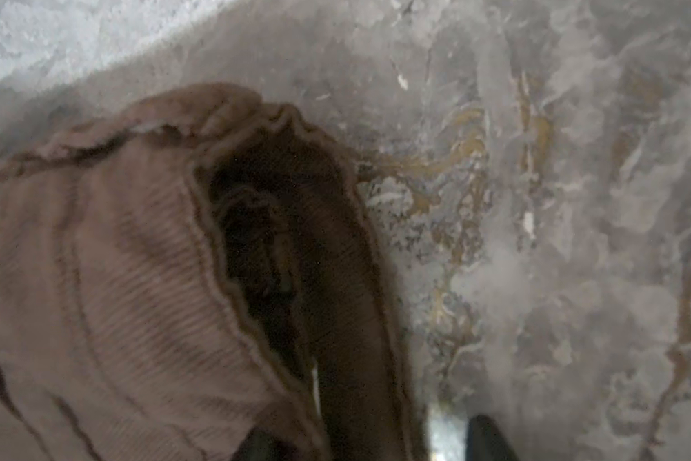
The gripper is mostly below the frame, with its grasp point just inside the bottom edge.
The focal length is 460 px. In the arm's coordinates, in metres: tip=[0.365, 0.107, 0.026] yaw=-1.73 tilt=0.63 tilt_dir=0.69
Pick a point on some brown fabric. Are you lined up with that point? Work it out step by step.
Brown fabric: at (92, 304)
Going straight down, the gripper lands at: (378, 432)
Offset right in the picture ≈ -0.046 m
Offset up in the picture ≈ 0.029 m
Picture right, in the arm's axes = (cos(yaw), sin(yaw)) = (cos(-1.73), sin(-1.73)) = (-0.159, -0.987)
Picture up, in the arm's axes = (-sin(yaw), cos(yaw)) = (0.987, -0.159)
Move = offset right × picture right + offset up × picture up = -0.046 × (-0.159, -0.987) + 0.029 × (0.987, -0.159) = (0.036, 0.041) m
New position = tip + move = (0.365, 0.107) + (0.036, 0.041) = (0.401, 0.148) m
Distance to move = √(0.036² + 0.041²) = 0.055 m
Lined up (within 0.02 m)? 0.055 ≥ 0.02, so no
